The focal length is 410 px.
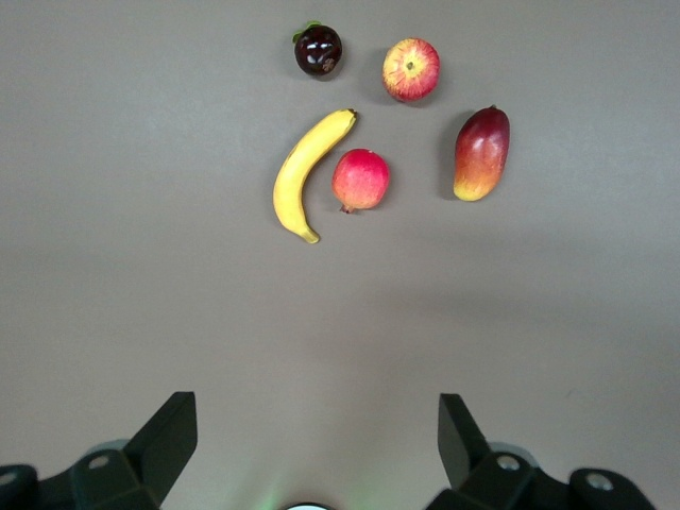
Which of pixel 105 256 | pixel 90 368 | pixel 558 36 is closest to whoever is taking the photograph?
pixel 558 36

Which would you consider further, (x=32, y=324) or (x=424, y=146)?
(x=32, y=324)

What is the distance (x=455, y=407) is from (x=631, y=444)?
28.58 inches

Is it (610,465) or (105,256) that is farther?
(610,465)

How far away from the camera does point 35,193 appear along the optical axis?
2.010 ft

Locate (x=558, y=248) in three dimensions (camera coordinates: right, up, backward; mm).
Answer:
(315, 17, -599)

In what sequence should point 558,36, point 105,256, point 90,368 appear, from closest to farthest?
point 558,36 < point 105,256 < point 90,368

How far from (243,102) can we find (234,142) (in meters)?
0.057

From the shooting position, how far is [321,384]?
662 millimetres

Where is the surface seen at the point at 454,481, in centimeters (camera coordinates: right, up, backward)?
(3.5, -7.0, -12.9)

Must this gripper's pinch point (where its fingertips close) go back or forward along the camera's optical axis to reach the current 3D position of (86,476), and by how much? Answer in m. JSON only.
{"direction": "back", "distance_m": 0.066}

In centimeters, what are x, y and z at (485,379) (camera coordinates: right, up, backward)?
(22.4, -19.0, -64.9)

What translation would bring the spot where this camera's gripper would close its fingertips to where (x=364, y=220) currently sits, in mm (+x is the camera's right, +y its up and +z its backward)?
(42, 119, -439)

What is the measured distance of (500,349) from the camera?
0.637 meters

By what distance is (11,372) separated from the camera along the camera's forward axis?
67.9 centimetres

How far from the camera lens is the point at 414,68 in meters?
0.491

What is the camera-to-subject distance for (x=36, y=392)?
0.686m

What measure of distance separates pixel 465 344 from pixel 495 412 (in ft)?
0.426

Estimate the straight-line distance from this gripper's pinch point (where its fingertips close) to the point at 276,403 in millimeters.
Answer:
547

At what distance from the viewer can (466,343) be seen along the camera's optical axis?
0.637 m

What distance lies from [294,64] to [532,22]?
32.0cm

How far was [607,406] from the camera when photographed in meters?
0.651

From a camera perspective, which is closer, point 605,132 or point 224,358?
point 605,132

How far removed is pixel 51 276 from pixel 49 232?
7.1 centimetres

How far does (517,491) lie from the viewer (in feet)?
0.309

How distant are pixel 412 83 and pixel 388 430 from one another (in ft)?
1.730

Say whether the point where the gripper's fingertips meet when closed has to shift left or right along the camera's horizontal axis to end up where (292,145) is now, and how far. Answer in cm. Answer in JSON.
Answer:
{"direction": "left", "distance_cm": 6.2}
